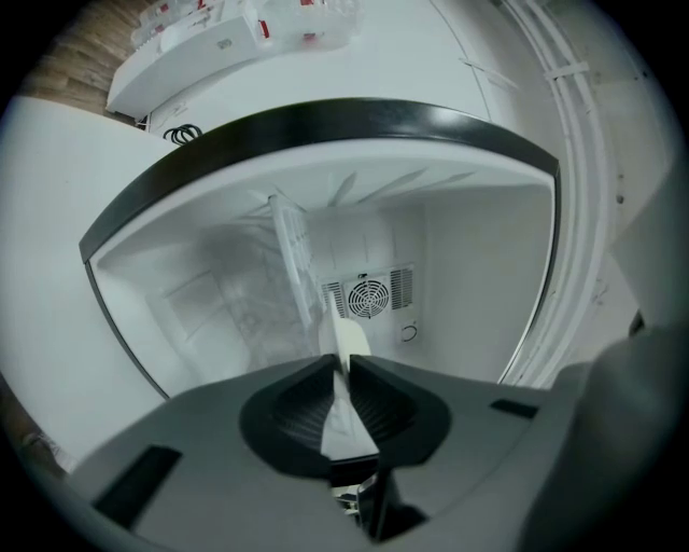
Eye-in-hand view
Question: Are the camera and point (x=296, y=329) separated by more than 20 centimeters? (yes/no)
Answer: yes

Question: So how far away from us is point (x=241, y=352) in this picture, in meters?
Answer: Approximately 0.249 meters.

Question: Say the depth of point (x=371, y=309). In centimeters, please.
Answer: It's 31.4 centimeters away.

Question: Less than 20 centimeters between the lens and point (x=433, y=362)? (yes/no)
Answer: no

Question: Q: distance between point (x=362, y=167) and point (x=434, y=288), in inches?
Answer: It comes to 11.8 inches.

